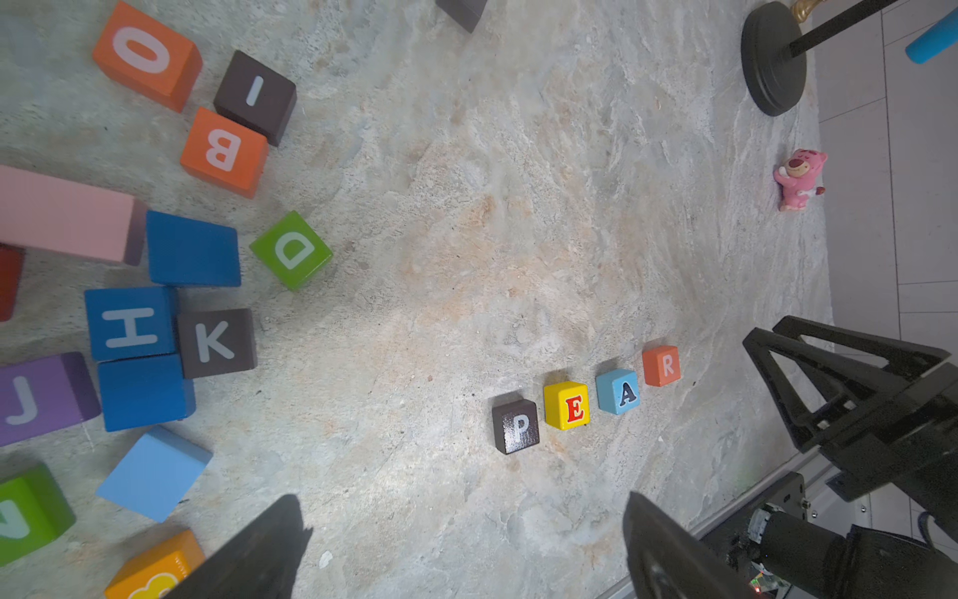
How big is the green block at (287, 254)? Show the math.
Real span ≈ 2.8 cm
Edge pixels: (271, 269), (313, 231)
Apparent span = sqrt((313 - 271)^2 + (269 - 231)^2) = 57 px
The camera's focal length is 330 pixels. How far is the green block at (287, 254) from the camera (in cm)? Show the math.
Depth = focal length * real span / apparent span = 330 * 2.8 / 57 = 16.2 cm
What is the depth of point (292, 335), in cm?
19.0
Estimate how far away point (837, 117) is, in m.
0.493
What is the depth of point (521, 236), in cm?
25.5
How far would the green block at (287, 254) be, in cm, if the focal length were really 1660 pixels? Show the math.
Depth = focal length * real span / apparent span = 1660 * 2.8 / 57 = 81.5 cm
